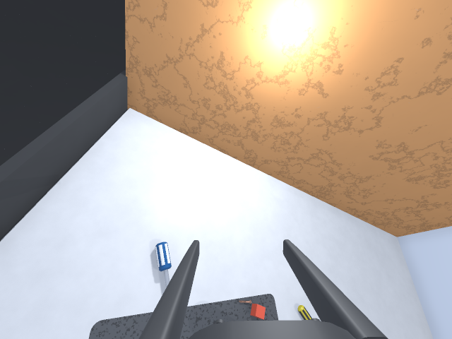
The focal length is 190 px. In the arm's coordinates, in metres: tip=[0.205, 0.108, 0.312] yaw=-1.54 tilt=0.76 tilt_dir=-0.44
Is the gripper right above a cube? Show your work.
Cube: at (258, 311)
Going straight down, the gripper lands at: (173, 274)
Gap right in the image ≈ 0.197 m
Gap up in the image ≈ -0.071 m
Image right, in the arm's axes = (cos(yaw), sin(yaw)) = (cos(-1.54), sin(-1.54)) = (0.031, -1.000)
Image up, in the arm's axes = (-sin(yaw), cos(yaw)) = (1.000, 0.031)
Move = gap right · image right + gap up · image up = 0.197 · (0.031, -1.000) + (-0.071) · (1.000, 0.031) = (-0.065, -0.199) m
Target = tip + move = (0.205, 0.108) + (-0.065, -0.199) = (0.140, -0.091) m
Length of the move = √((-0.065)² + (-0.199)²) = 0.209 m
Lined up (within 0.02 m)? 0.209 ≥ 0.02, so no
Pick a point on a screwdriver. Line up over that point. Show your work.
Screwdriver: at (164, 259)
Going straight down, the gripper lands at: (173, 274)
Gap right in the image ≈ -0.027 m
Gap up in the image ≈ 0.025 m
Image right, in the arm's axes = (cos(yaw), sin(yaw)) = (cos(-1.54), sin(-1.54)) = (0.031, -1.000)
Image up, in the arm's axes = (-sin(yaw), cos(yaw)) = (1.000, 0.031)
Move = gap right · image right + gap up · image up = -0.027 · (0.031, -1.000) + 0.025 · (1.000, 0.031) = (0.024, 0.028) m
Target = tip + move = (0.205, 0.108) + (0.024, 0.028) = (0.229, 0.136) m
Length of the move = √(0.024² + 0.028²) = 0.037 m
Lined up before moving (within 0.02 m)? 0.037 ≥ 0.02, so no
